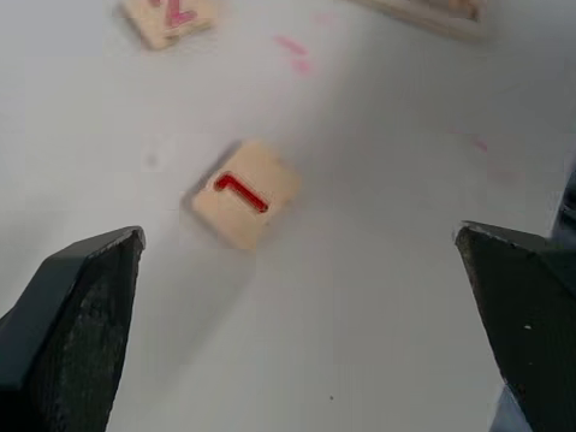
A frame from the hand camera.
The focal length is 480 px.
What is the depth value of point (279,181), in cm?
approximately 17.7 cm
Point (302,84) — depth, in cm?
approximately 19.4 cm
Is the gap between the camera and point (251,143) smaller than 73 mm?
no
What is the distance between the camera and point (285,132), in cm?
approximately 18.5 cm
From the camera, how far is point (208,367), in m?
approximately 0.149 m
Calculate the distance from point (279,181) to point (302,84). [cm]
approximately 4.6 cm
